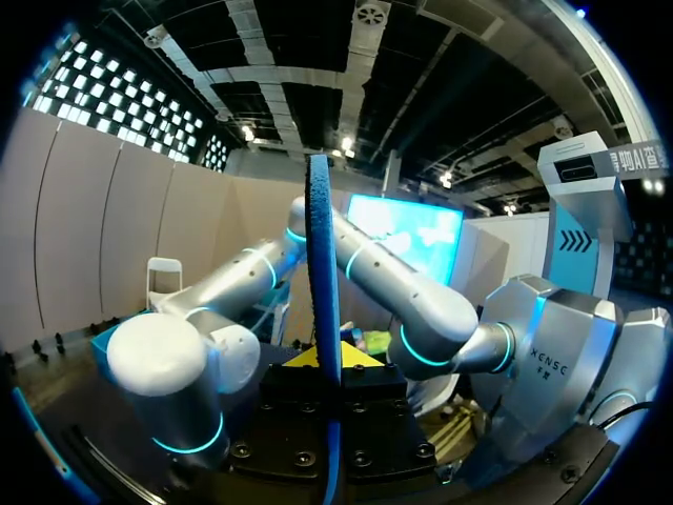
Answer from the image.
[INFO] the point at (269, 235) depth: 2.5 meters.
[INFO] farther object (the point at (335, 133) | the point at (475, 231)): The point at (335, 133).
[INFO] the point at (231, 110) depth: 5.4 meters.
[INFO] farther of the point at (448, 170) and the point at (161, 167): The point at (448, 170).
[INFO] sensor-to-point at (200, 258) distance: 2.5 meters.
